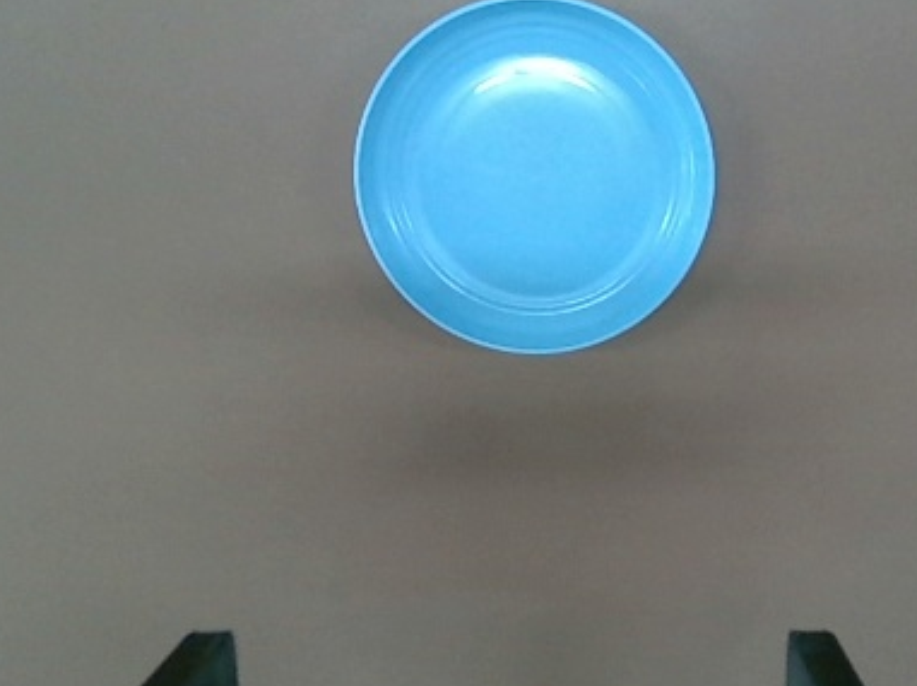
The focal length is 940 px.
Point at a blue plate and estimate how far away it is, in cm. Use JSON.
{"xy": [535, 157], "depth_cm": 52.9}
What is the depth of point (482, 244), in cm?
53.8
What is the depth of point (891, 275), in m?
0.549
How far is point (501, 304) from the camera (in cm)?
54.1
